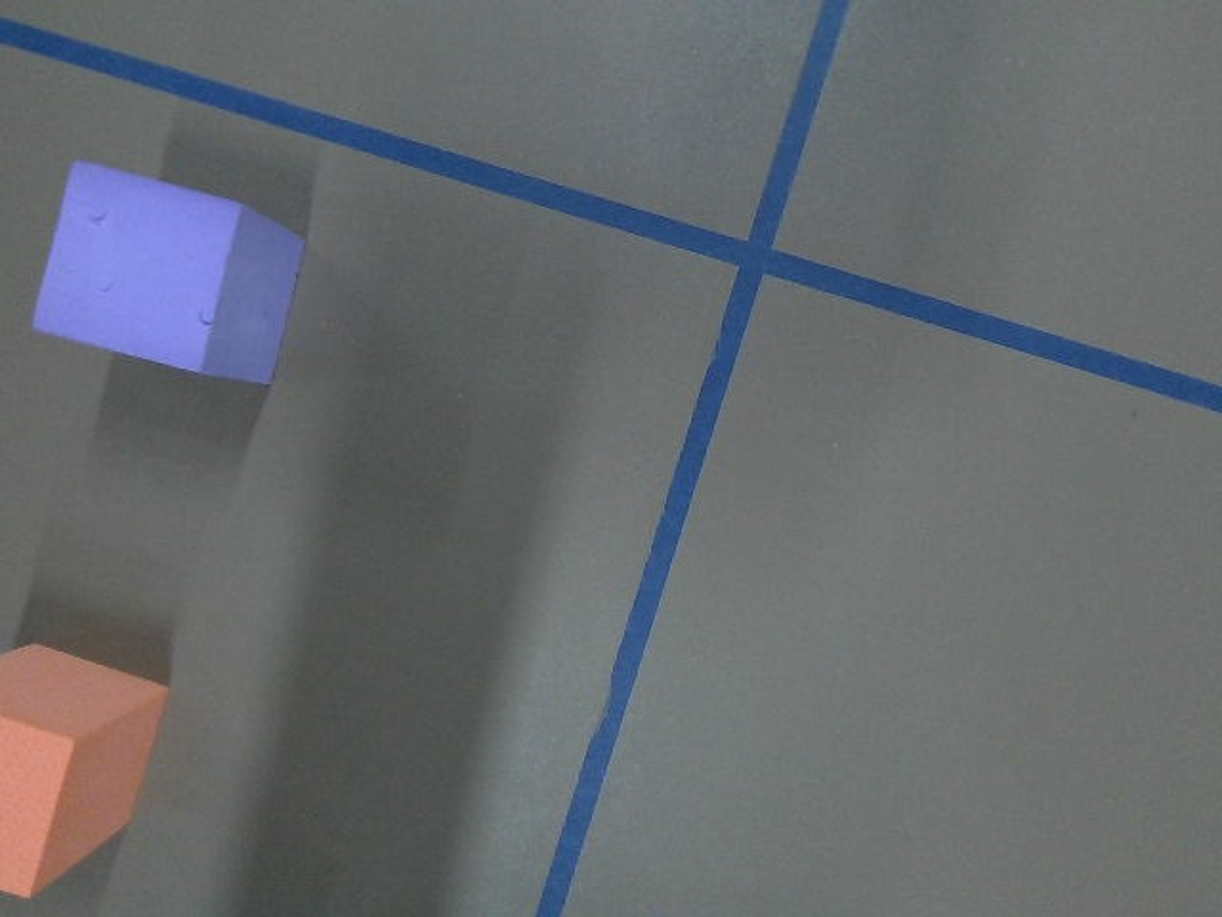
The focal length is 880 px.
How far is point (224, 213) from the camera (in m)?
0.297
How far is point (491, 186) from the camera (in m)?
0.353
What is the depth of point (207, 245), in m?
0.298
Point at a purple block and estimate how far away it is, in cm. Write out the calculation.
Location: (172, 276)
Edges: (149, 358), (192, 191)
Apparent size = sqrt((192 - 149)**2 + (358 - 191)**2) = 172 px
Physical size ~ 5.8 cm
Depth = focal length * physical size / apparent size = 880 * 5.8 / 172 = 29.7 cm
